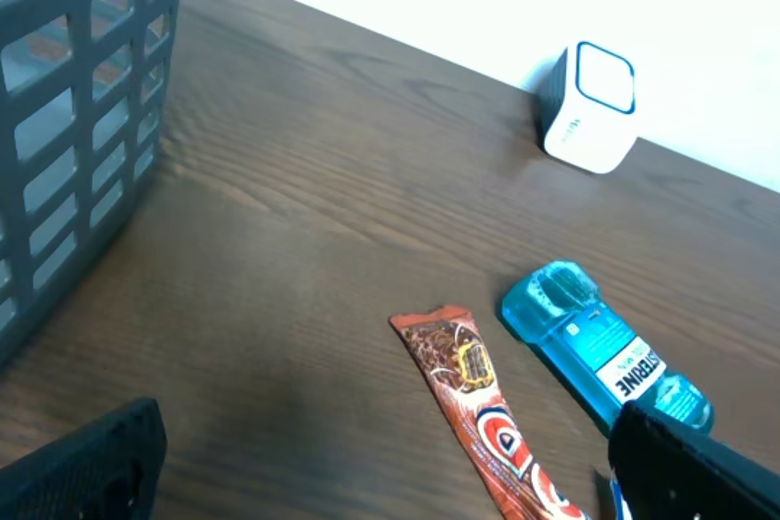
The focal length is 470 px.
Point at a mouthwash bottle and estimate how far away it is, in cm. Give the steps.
Location: (585, 341)
Edges: (576, 392), (635, 335)
Size in pixels = sqrt((635 - 576)^2 + (392 - 335)^2) = 82 px
Actual size ≈ 5.3 cm
Distance from the camera = focal length * actual size / size in pixels = 470 * 5.3 / 82 = 30.4 cm
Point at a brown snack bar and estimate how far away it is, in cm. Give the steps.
Location: (441, 337)
Edges: (457, 435), (507, 406)
Size in pixels = sqrt((507 - 457)^2 + (435 - 406)^2) = 58 px
Actual size ≈ 3.2 cm
Distance from the camera = focal length * actual size / size in pixels = 470 * 3.2 / 58 = 25.9 cm
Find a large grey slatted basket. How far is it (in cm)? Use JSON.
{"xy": [45, 70], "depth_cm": 12.9}
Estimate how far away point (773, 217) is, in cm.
60.4
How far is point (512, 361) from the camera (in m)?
0.298
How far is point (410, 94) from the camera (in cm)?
47.7
